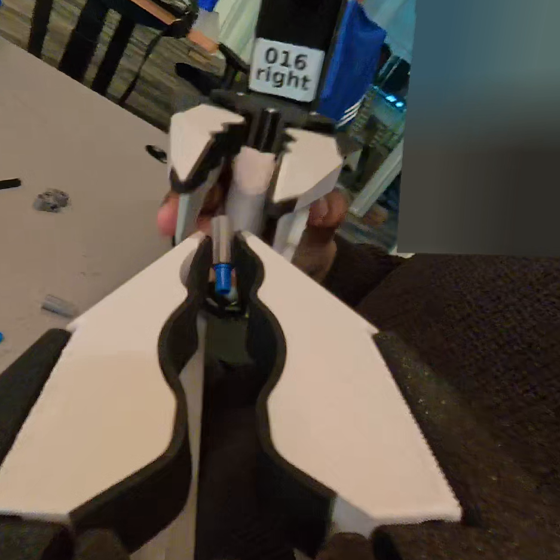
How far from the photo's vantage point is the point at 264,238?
25.1 centimetres

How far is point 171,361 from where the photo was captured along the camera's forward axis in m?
0.089

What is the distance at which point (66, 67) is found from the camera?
5.013 ft

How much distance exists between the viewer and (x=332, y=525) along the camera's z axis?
6.7 centimetres

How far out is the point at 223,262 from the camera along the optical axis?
0.437ft

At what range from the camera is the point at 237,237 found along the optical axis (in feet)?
0.436

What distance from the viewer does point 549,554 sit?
63 millimetres

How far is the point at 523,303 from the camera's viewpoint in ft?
0.655
